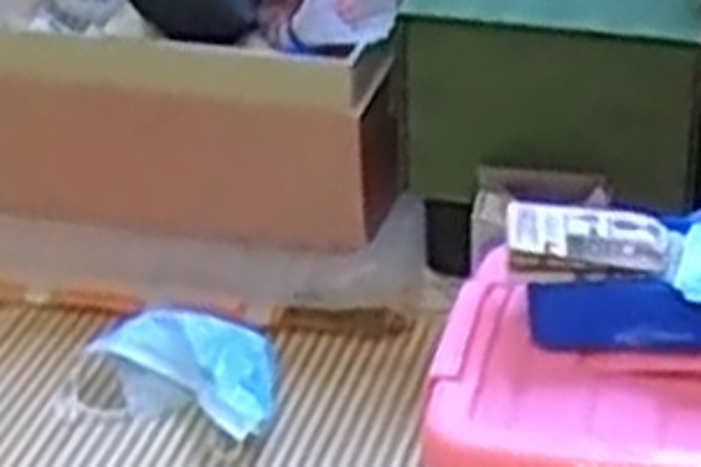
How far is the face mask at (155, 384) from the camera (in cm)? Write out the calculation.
Opposite edges: (70, 374), (277, 414)
True size ~ 12.7 cm
Size in pixels = sqrt((277 - 70)**2 + (414 - 374)**2) = 211 px
Focal length ~ 1620 px
Depth = focal length * true size / size in pixels = 1620 * 12.7 / 211 = 97.5 cm
